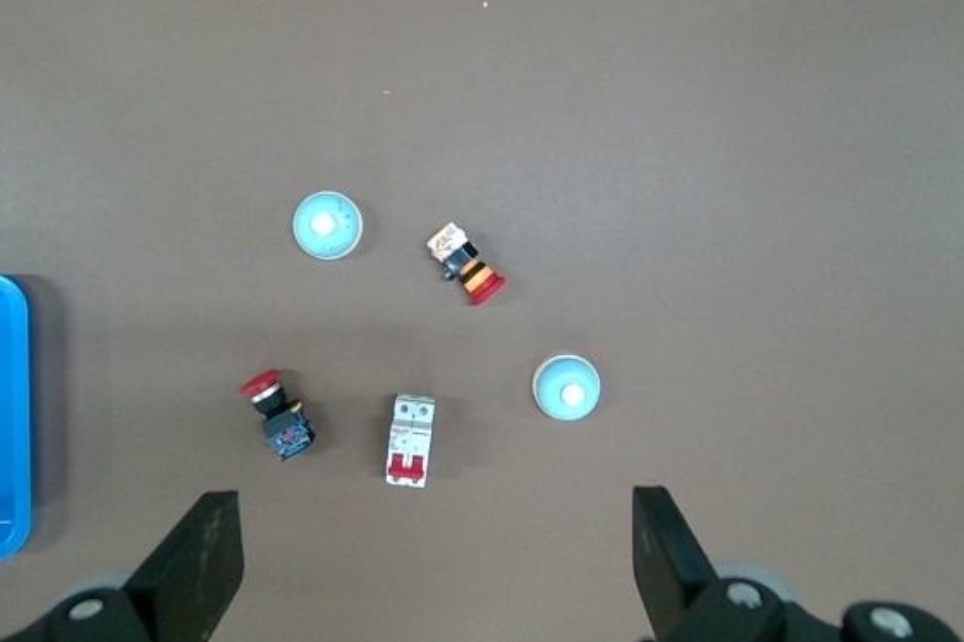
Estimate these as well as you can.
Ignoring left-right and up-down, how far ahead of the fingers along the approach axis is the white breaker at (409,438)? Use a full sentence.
The forward distance from the fingertips along the tool axis to the white breaker at (409,438) is 40.8 centimetres.
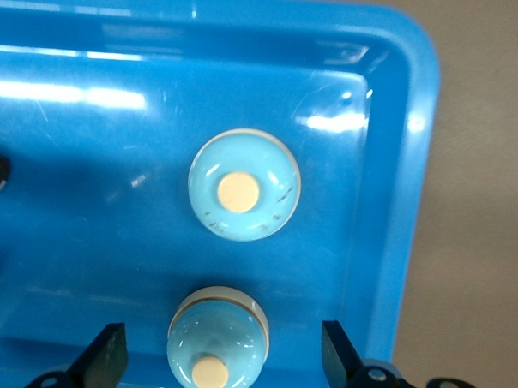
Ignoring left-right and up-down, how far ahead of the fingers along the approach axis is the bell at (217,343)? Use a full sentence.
The forward distance from the fingertips along the tool axis to the bell at (217,343) is 1.6 centimetres.
